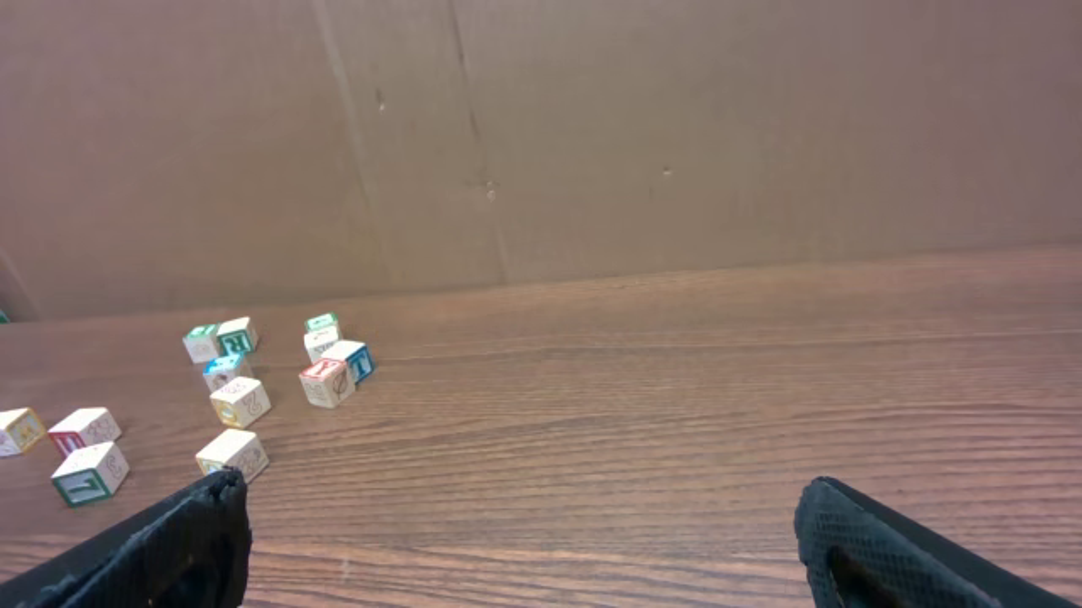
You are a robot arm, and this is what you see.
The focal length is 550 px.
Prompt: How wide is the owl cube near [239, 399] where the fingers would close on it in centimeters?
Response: 4.2

